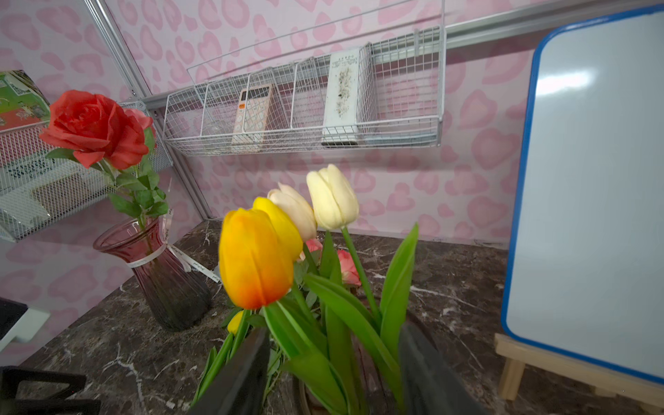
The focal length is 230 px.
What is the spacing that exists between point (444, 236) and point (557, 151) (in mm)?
353

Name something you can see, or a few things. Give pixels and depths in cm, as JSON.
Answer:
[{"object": "orange tulip", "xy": [253, 258], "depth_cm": 10.1}]

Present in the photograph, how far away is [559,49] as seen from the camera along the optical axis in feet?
0.71

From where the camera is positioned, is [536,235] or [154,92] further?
[154,92]

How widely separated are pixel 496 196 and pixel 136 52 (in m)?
0.98

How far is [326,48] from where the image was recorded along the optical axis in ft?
1.53

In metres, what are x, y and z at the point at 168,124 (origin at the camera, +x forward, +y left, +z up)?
(0.748, 0.518, 0.252)

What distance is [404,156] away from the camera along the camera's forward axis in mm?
513

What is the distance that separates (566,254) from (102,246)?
626mm

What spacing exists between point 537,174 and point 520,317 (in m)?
0.15

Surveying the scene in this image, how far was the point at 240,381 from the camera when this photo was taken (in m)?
0.07

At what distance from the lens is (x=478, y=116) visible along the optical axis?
0.42 meters

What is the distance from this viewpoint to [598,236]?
230 millimetres

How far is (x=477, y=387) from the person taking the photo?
0.31 m

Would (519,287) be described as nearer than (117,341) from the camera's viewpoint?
Yes

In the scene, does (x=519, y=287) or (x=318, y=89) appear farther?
(x=318, y=89)

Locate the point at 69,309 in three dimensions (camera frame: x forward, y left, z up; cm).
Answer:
(59.7, 67.0, -24.3)

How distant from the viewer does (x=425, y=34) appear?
1.178ft
